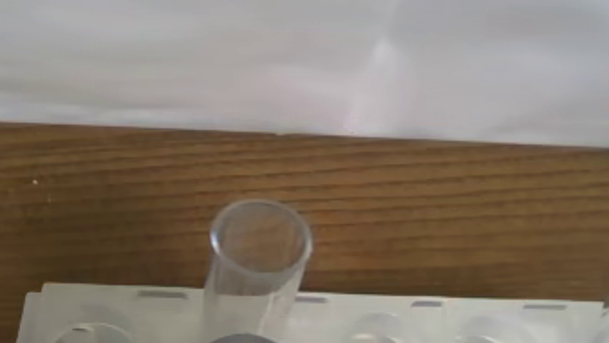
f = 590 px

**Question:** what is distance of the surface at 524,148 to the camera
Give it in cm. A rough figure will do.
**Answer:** 34 centimetres

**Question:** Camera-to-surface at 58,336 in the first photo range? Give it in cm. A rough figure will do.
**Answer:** 12 centimetres

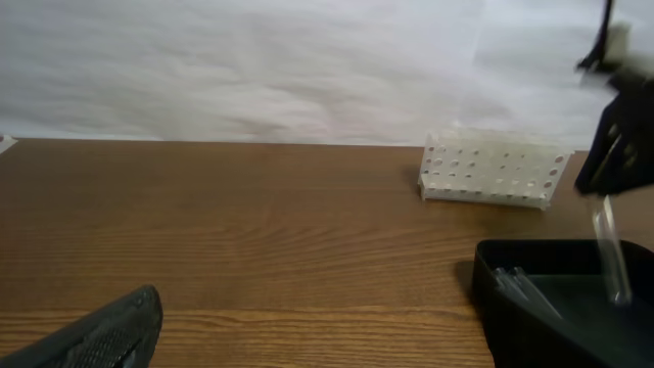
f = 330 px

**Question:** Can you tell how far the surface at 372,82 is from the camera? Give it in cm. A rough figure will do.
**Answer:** 59 centimetres

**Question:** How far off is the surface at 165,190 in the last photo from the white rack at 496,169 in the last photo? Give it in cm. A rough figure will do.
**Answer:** 47 centimetres

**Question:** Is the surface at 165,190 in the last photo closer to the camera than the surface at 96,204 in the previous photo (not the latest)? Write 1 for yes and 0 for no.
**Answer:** 0

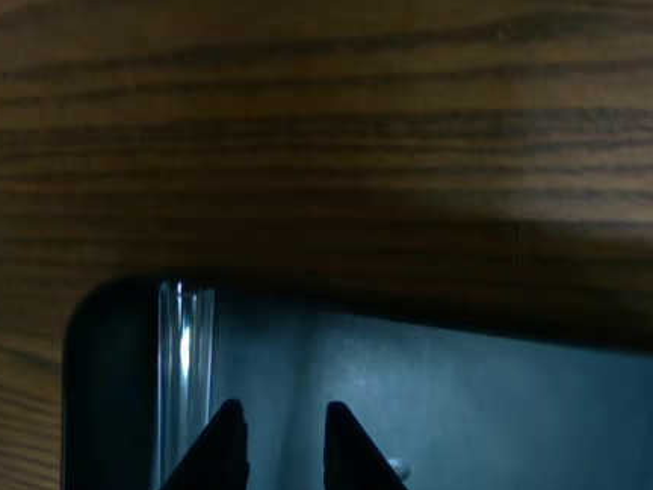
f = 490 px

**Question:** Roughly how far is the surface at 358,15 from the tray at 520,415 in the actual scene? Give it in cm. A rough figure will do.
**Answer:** 13 centimetres

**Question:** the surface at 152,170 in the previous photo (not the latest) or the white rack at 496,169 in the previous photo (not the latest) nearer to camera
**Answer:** the white rack at 496,169 in the previous photo (not the latest)

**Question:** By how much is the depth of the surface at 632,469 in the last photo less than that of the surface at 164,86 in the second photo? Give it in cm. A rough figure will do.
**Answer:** 42 centimetres

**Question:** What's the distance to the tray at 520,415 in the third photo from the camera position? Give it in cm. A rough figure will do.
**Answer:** 16 centimetres

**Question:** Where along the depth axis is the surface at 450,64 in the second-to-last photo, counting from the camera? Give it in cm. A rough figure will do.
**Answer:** 58 centimetres

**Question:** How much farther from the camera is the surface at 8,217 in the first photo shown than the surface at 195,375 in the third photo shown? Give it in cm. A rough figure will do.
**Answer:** 8 centimetres

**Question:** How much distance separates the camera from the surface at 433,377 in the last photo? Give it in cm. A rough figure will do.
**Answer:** 16 centimetres

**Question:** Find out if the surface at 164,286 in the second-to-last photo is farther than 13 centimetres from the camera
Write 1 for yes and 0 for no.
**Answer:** 1

